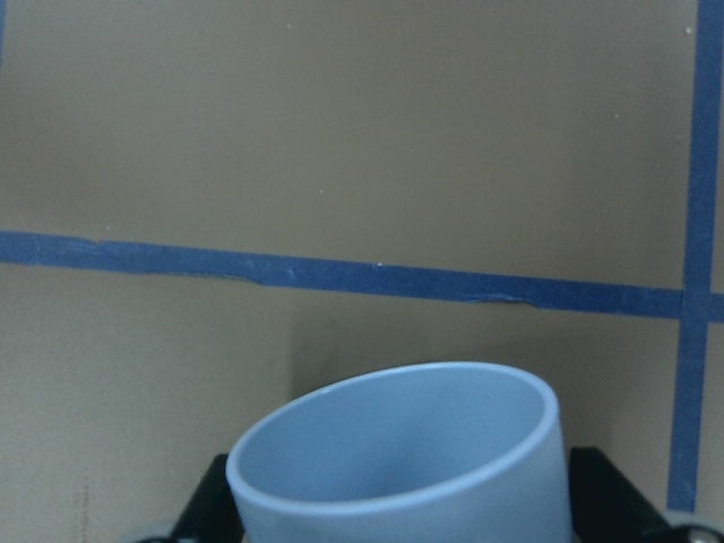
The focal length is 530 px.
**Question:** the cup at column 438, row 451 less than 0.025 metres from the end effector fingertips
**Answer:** Yep

